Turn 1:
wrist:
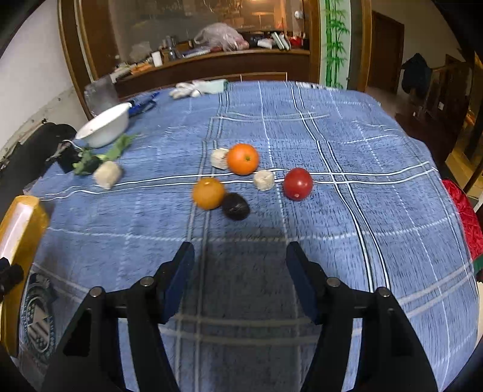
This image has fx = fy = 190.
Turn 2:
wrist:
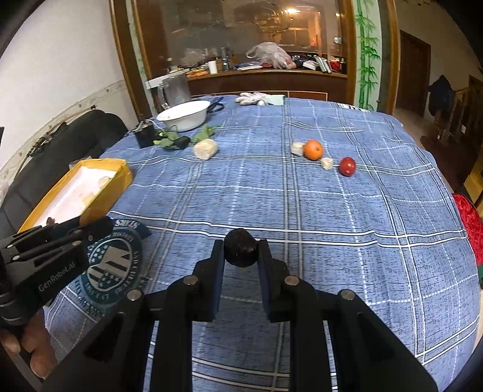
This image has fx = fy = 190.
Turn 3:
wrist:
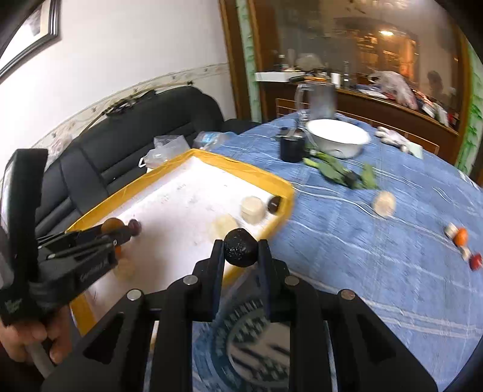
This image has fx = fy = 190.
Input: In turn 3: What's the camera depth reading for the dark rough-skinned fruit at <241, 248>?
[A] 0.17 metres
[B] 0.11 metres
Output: B
